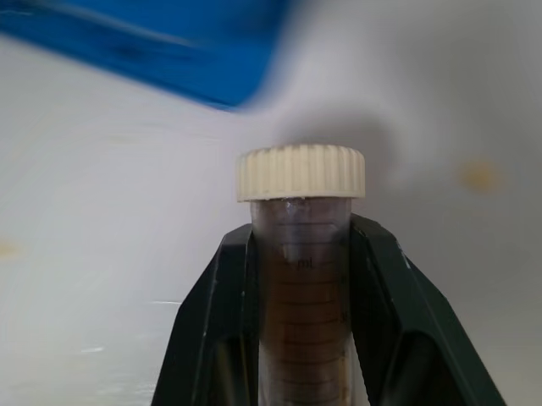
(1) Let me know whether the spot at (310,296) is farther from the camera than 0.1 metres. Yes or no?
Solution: No.
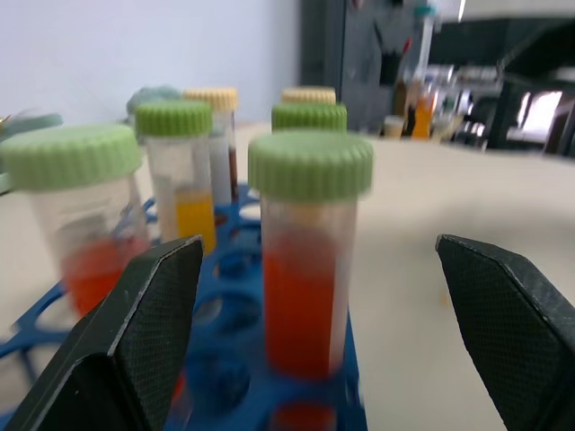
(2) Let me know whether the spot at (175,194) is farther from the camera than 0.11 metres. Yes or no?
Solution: Yes.
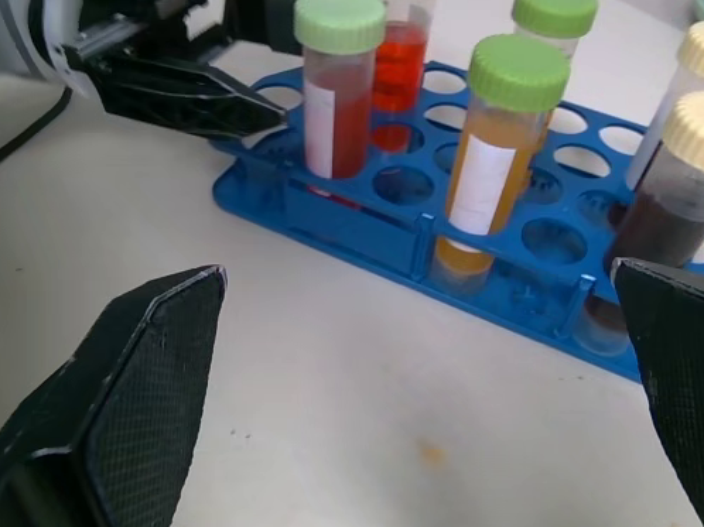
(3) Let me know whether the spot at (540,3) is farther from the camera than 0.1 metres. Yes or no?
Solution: Yes.
